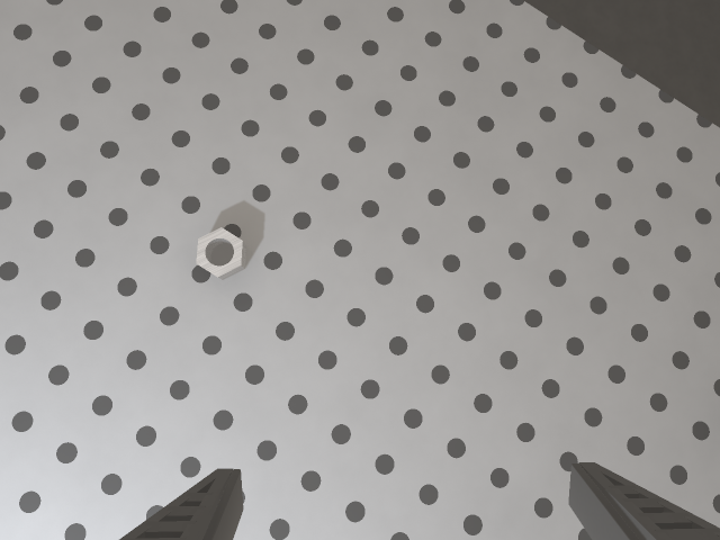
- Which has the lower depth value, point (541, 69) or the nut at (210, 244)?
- the nut at (210, 244)
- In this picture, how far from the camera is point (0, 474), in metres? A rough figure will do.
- 0.38 metres
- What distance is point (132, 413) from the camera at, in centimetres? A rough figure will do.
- 40 centimetres
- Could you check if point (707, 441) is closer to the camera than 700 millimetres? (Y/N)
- Y
